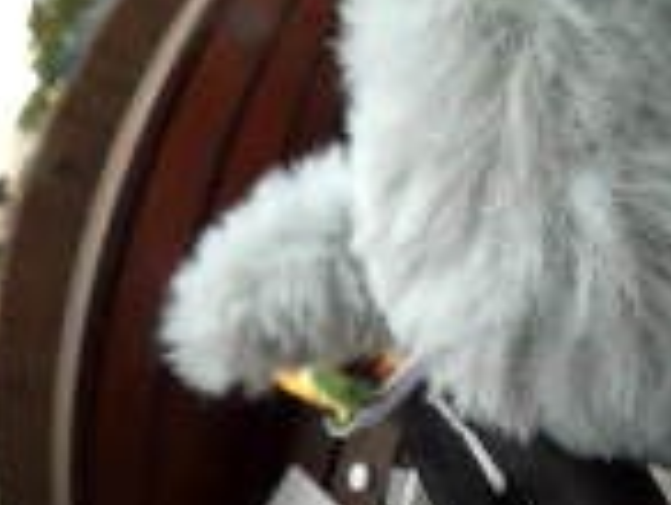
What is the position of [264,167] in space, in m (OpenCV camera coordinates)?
(-0.177, -0.217, 0.876)

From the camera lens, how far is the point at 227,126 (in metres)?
0.805

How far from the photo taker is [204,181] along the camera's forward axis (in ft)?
2.567

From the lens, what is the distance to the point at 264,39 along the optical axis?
84.4cm

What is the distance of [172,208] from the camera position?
0.740m

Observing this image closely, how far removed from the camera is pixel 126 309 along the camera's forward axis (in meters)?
0.685

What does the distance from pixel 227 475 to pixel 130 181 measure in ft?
2.622

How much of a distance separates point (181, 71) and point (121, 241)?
1.362ft

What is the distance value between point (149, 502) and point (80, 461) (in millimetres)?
219

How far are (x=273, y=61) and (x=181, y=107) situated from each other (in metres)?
0.289

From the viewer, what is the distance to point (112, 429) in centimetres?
65.4

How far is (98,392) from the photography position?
0.641 metres

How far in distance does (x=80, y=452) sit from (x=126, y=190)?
594mm

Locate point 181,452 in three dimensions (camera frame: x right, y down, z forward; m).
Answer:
(-0.376, 0.501, 0.761)

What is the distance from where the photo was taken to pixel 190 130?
75.2 cm

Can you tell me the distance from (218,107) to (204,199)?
226 millimetres

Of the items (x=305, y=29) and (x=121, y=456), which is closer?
(x=121, y=456)

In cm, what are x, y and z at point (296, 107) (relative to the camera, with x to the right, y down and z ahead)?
(-10.2, -39.5, 92.4)

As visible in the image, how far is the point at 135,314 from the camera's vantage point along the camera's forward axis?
0.697 m
